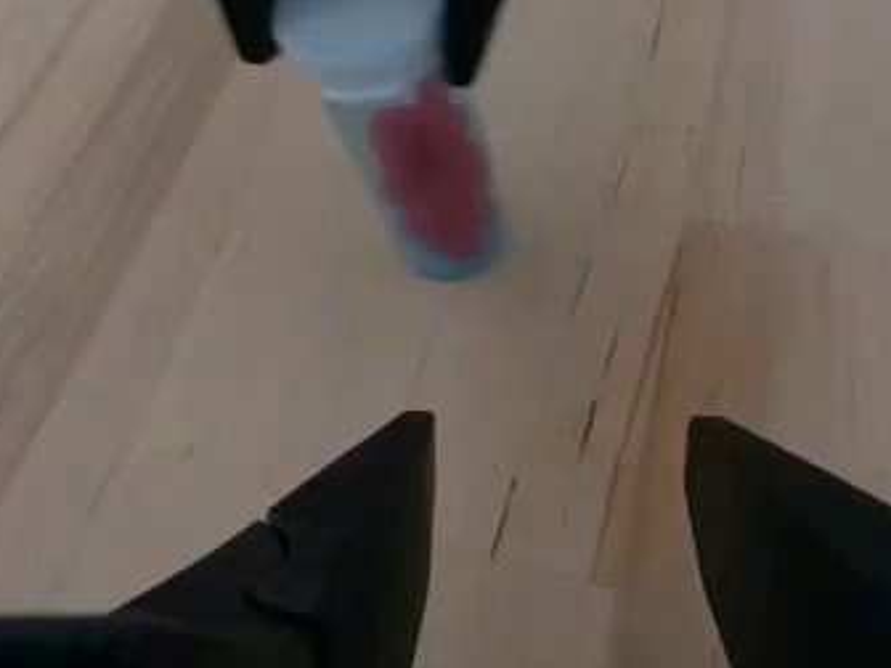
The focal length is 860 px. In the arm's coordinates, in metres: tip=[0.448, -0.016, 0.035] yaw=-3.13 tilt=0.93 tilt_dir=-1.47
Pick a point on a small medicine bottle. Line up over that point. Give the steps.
Small medicine bottle: at (428, 178)
Spot straight below the gripper: (585, 556)
Gap right in the image ≈ -0.022 m
Gap up in the image ≈ 0.052 m
Image right, in the arm's axes = (cos(yaw), sin(yaw)) = (cos(-3.13), sin(-3.13)) = (-1.000, -0.012)
Image up, in the arm's axes = (-sin(yaw), cos(yaw)) = (0.012, -1.000)
Move = gap right × image right + gap up × image up = -0.022 × (-1.000, -0.012) + 0.052 × (0.012, -1.000) = (0.023, -0.052) m
Target = tip + move = (0.448, -0.016) + (0.023, -0.052) = (0.471, -0.068) m
Length of the move = √(0.023² + (-0.052)²) = 0.057 m
Lined up already (within 0.02 m)? 0.057 ≥ 0.02, so no
